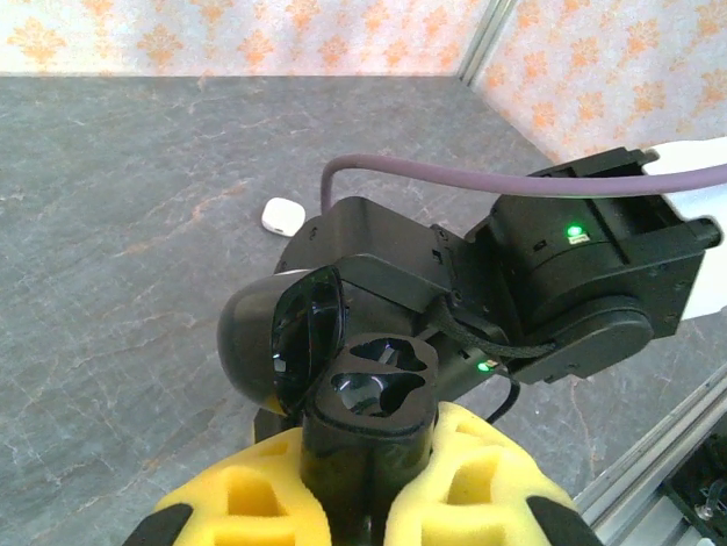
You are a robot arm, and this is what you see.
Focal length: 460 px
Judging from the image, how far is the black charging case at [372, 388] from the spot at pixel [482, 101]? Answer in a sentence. My estimate is 37.4 in.
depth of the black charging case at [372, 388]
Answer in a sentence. I'd say 3.3 in.
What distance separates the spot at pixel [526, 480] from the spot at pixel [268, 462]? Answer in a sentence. My estimate is 1.6 in.
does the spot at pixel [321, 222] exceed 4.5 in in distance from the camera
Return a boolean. True
